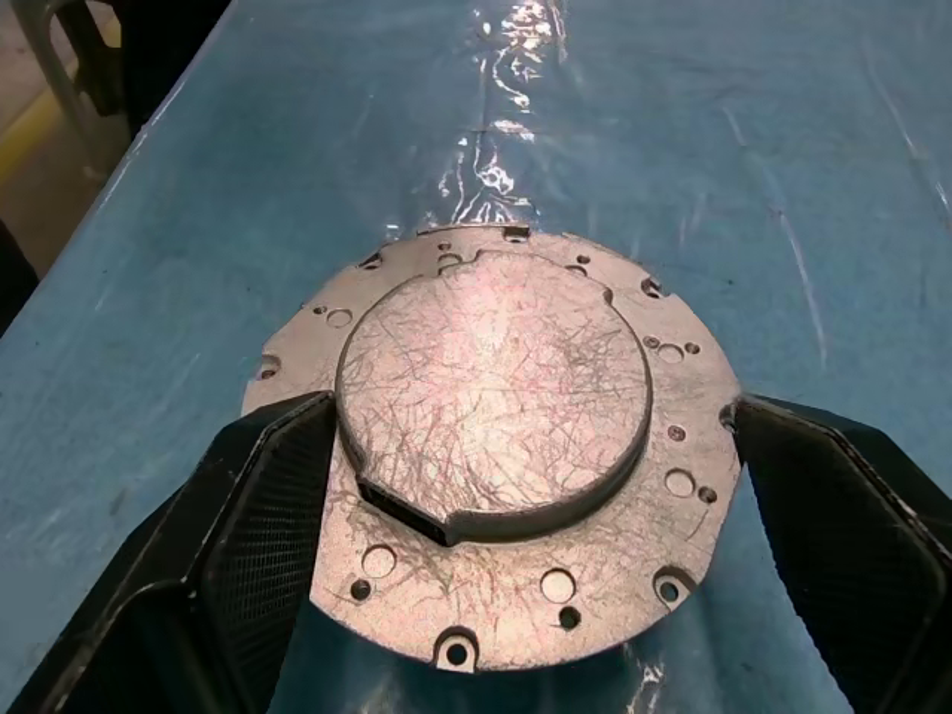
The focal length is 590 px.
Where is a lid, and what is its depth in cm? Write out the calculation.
Location: (497, 432)
Endpoints: (324, 507), (728, 366)
Size in the image = √((728 − 324)² + (507 − 366)²) = 428 px
Actual size ≈ 7.8 cm
Depth = focal length × actual size / size in the image = 590 × 7.8 / 428 = 10.8 cm
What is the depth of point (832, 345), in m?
0.172
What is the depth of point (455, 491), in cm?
9.3
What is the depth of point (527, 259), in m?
0.127
